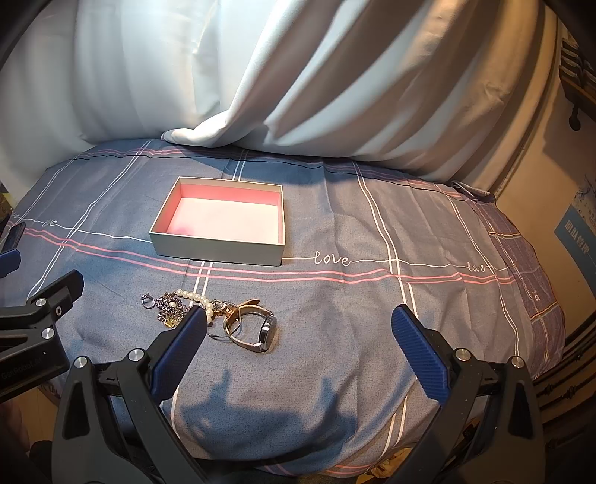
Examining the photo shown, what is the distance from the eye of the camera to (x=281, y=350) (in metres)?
0.248

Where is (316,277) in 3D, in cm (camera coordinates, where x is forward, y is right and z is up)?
(33.6, 2.8, -5.4)

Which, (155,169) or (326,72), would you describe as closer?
(326,72)

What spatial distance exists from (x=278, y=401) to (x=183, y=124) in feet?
2.121

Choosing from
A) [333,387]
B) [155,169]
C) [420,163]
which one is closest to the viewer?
[333,387]

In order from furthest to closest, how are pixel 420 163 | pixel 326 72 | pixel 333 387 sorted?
pixel 420 163, pixel 326 72, pixel 333 387

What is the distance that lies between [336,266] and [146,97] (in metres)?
0.594

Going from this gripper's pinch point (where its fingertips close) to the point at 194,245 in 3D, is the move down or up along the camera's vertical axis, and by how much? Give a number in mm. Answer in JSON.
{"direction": "up", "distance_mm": 30}

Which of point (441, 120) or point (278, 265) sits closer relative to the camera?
point (278, 265)

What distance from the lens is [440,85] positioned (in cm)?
37.6

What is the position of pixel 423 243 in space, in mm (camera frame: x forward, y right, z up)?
(430, 264, -6)

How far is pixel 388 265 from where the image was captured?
14.57 inches

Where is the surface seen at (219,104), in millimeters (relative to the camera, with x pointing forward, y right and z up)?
(495, -201, 353)

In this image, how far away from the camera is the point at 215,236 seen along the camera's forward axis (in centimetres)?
35.9

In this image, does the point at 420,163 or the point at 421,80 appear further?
the point at 420,163

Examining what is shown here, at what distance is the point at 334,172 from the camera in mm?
559

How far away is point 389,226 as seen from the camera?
44.4 cm

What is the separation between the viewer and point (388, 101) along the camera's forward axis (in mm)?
400

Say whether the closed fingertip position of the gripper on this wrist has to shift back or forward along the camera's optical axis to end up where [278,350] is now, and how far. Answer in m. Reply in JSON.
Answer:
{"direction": "forward", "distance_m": 0.119}

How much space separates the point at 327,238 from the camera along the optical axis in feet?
1.302

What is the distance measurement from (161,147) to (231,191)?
1.081ft

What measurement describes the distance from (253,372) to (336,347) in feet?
0.347

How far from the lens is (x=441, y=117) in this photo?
0.455 metres

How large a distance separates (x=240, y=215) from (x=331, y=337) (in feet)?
0.857

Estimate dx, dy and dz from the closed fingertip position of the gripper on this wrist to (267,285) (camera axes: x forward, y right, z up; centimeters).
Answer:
(18.7, -4.3, -2.6)

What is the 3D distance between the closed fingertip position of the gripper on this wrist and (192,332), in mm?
63

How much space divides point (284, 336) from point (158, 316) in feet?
0.533
